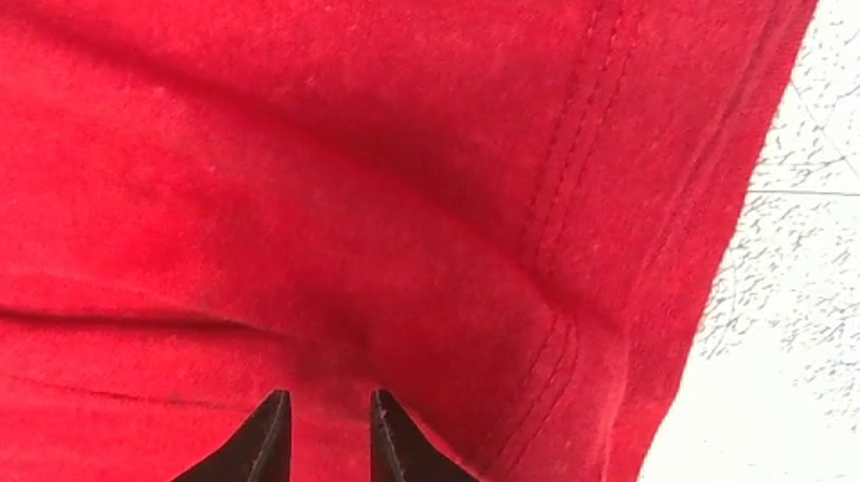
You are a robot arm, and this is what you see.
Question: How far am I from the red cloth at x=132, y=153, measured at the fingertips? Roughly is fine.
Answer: approximately 7 centimeters

